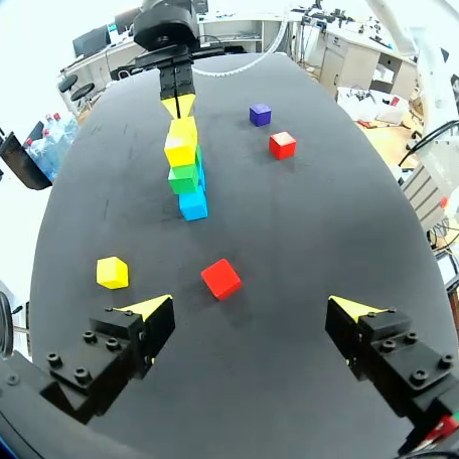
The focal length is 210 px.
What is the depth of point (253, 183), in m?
0.300
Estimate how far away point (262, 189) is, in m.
0.295
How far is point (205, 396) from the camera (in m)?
0.166
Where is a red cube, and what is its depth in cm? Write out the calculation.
Location: (220, 279)
Edges: (209, 288), (235, 270)
Apparent size = √((235 − 209)² + (288 − 270)²) = 32 px
True size ≈ 3.2 cm
Depth = focal length × true size / apparent size = 210 × 3.2 / 32 = 21.0 cm
